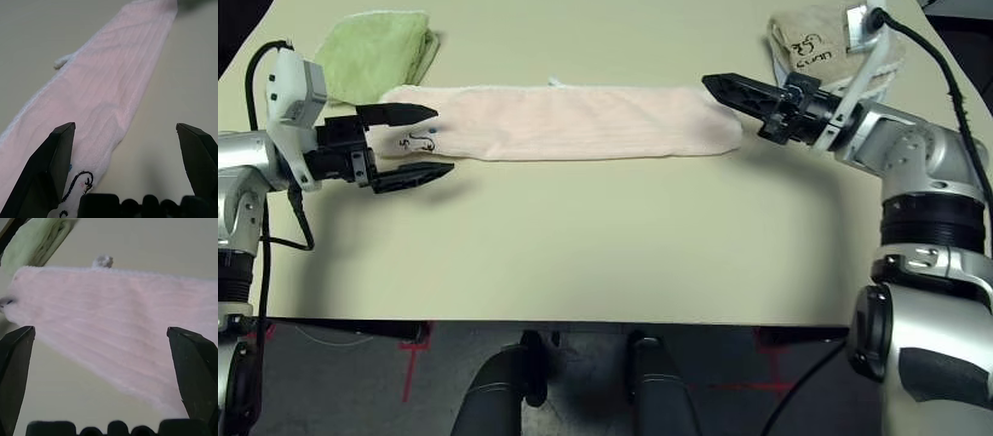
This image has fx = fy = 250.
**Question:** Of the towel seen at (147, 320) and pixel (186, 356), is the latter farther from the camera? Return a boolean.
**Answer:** false

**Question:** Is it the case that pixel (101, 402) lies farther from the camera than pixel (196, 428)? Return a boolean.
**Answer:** true

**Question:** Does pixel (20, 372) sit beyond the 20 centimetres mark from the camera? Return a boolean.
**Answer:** false

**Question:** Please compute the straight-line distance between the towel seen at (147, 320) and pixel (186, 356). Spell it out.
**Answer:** fifteen centimetres

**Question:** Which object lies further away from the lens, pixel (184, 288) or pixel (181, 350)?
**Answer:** pixel (184, 288)

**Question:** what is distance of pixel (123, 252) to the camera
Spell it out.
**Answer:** thirty-six centimetres

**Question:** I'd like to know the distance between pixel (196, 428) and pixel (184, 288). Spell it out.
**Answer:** twenty centimetres

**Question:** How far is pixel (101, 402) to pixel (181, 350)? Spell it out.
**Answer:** fifteen centimetres

